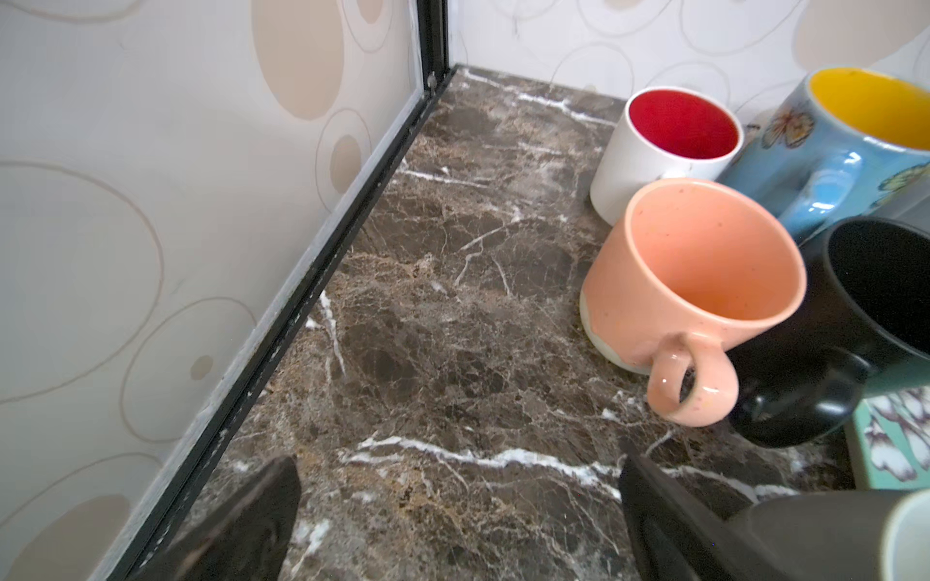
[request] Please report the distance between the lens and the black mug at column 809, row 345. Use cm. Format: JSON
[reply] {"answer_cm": 16.8}
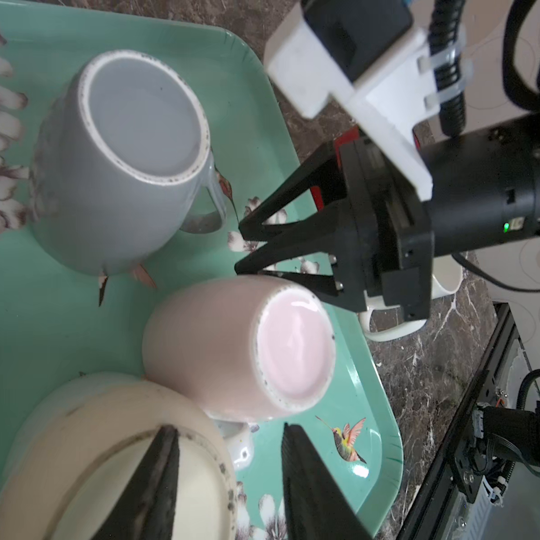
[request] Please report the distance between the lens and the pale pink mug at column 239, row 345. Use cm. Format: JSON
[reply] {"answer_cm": 13.0}
